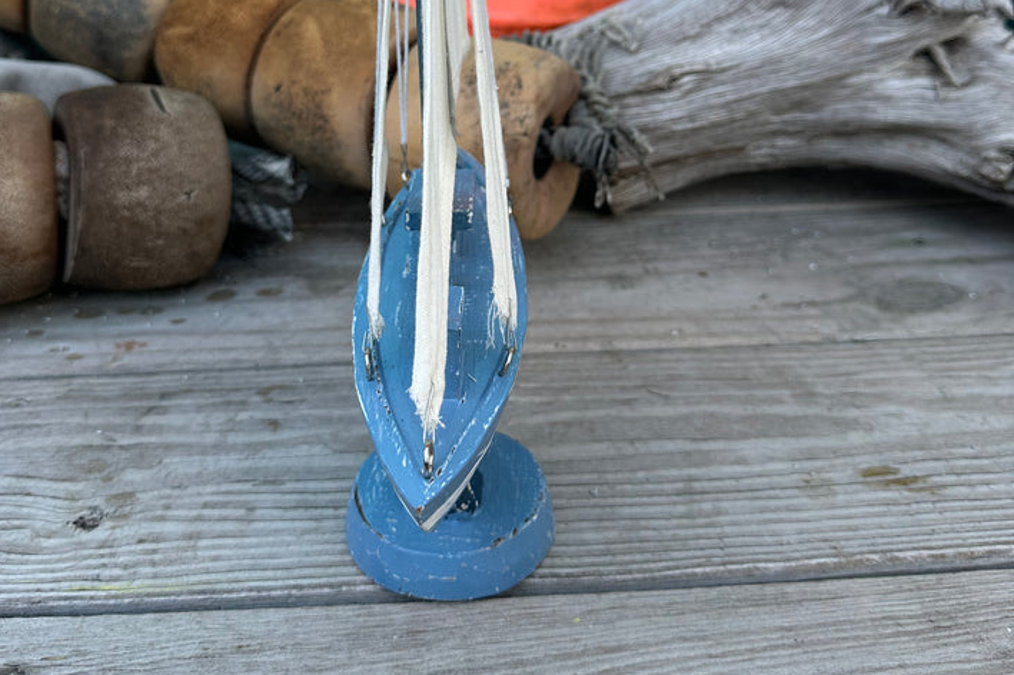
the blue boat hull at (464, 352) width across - 57 mm
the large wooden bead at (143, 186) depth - 678 mm
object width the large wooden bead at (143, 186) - 92 mm
